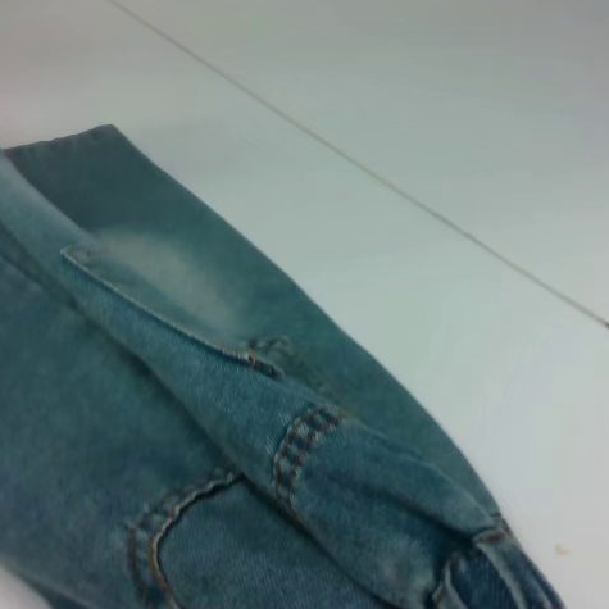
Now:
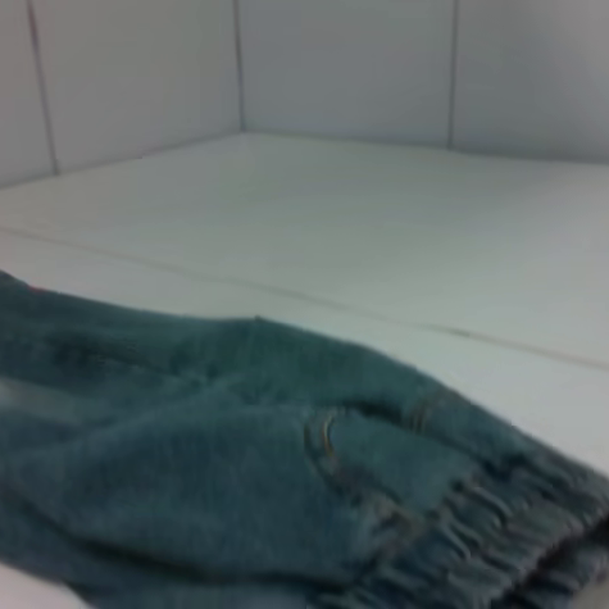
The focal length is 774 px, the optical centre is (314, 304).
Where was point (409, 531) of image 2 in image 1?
out of view
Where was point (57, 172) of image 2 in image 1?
out of view
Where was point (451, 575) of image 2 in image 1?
out of view
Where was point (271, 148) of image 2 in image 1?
out of view
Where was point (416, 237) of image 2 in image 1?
[601, 151]
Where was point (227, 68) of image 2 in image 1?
out of view
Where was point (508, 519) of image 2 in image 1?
out of view
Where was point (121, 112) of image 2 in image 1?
out of view
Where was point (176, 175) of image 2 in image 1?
out of view
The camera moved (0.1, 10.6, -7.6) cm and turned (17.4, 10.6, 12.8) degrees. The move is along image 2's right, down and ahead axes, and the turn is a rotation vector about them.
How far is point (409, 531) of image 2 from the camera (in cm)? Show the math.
Match in image 1: out of view, so can't triangulate
Depth by eye ≈ 29.1 cm
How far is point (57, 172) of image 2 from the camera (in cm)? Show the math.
Match in image 1: out of view, so can't triangulate
Depth by eye ≈ 106.5 cm
